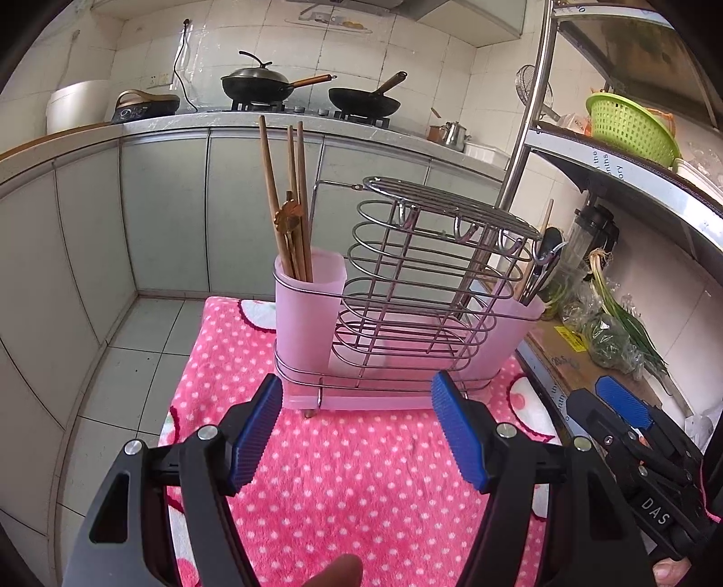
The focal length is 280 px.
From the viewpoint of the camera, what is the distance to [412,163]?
2.984 feet

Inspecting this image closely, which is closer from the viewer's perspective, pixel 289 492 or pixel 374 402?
pixel 289 492

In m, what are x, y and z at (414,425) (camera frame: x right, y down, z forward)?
(0.065, 0.142, 0.305)

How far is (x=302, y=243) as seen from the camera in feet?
0.75

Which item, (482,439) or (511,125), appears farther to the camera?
(511,125)

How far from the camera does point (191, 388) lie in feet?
0.87

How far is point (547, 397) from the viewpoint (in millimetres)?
413

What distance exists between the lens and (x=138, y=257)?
0.88 metres

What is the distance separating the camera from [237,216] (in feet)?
2.96

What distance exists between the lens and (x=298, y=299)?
0.692ft

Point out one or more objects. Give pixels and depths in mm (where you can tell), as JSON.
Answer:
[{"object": "wire utensil rack", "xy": [420, 289]}, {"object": "pink dotted cloth", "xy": [353, 479], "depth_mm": 238}, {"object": "green basket", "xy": [627, 121]}]

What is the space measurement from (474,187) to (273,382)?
1.15 meters

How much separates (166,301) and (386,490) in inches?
48.06

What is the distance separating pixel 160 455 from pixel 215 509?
0.04 meters

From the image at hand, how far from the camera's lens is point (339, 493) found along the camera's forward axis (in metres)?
0.22

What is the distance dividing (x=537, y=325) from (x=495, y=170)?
2.583 feet

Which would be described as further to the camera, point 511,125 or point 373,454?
point 511,125

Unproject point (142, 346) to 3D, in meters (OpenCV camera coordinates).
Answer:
(-0.824, 0.152, 0.817)
